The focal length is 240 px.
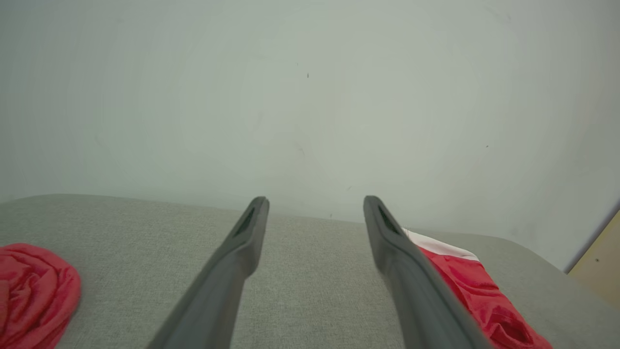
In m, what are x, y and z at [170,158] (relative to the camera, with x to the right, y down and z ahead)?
(-0.303, -0.024, 0.526)

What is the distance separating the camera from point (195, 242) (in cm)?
29.5

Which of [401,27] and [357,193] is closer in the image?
[401,27]

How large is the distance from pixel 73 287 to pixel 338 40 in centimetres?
55.4

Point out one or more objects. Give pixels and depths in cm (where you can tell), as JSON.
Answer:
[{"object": "crumpled cloth", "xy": [33, 286]}, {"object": "red garment", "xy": [474, 291], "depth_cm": 27.4}]

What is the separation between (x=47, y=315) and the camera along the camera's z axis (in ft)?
0.538

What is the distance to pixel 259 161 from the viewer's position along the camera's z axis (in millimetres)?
569

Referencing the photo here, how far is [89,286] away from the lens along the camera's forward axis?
0.207 m

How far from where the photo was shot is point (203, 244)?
0.966 ft

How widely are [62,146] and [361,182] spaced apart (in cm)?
68.0

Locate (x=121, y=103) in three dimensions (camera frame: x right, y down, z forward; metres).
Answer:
(-0.373, -0.131, 0.469)

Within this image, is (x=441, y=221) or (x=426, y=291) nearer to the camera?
(x=426, y=291)

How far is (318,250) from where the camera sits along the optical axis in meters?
0.333

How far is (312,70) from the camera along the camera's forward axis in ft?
1.696

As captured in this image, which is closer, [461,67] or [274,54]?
[274,54]

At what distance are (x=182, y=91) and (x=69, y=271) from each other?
380 millimetres

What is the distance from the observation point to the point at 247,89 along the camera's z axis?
1.658ft

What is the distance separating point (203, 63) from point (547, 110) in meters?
0.960
